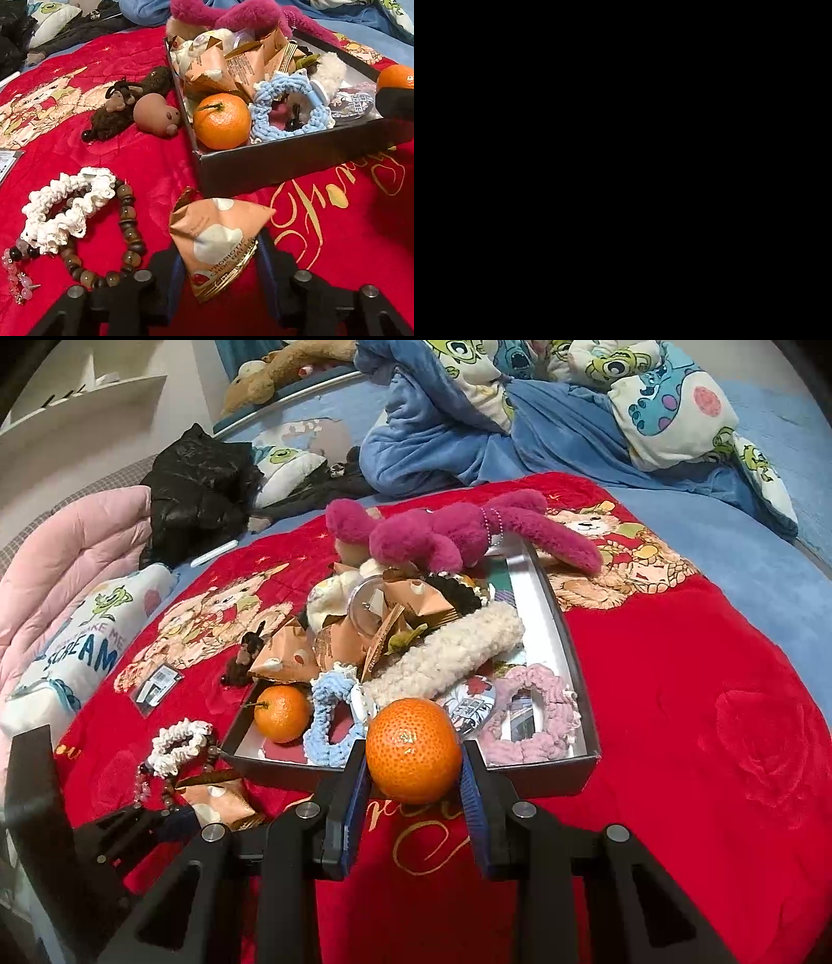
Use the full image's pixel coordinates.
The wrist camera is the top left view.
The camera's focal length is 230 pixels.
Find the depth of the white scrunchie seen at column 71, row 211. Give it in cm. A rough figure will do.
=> 12 cm
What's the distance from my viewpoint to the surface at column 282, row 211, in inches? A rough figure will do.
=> 5 in
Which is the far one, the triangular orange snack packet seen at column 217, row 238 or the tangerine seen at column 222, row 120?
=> the tangerine
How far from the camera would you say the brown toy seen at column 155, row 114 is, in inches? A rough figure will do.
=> 7 in
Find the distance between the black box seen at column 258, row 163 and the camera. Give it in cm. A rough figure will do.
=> 13 cm
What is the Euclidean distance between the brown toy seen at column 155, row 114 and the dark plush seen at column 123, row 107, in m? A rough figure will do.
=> 0.04 m
